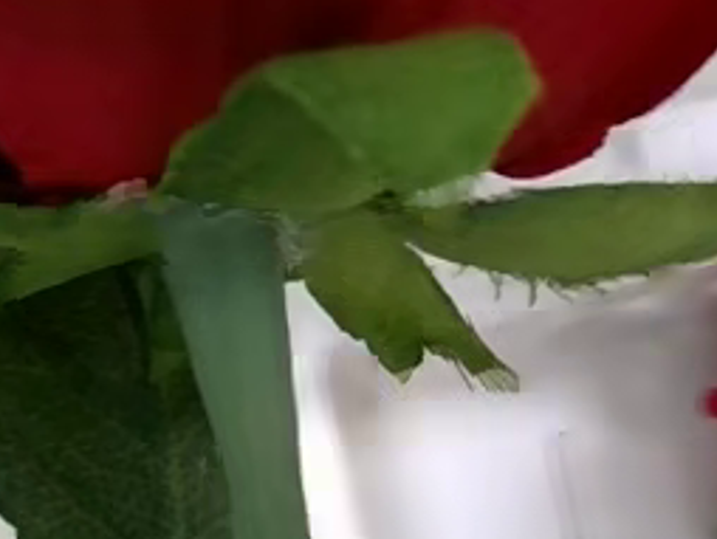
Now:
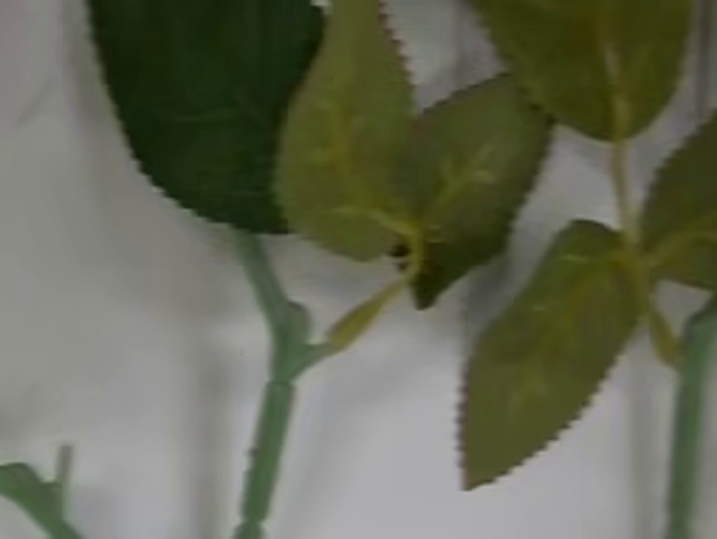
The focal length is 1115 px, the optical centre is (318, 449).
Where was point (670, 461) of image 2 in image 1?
out of view
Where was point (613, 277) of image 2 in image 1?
out of view
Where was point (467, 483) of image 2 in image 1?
out of view
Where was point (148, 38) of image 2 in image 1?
out of view
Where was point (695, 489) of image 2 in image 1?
out of view
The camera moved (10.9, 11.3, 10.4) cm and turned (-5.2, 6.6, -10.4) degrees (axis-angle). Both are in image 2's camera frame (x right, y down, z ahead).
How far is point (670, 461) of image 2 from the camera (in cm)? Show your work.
In image 1: out of view, so can't triangulate
Depth ≈ 23.7 cm
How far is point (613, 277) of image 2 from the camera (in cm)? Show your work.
In image 1: out of view, so can't triangulate
Depth ≈ 21.7 cm
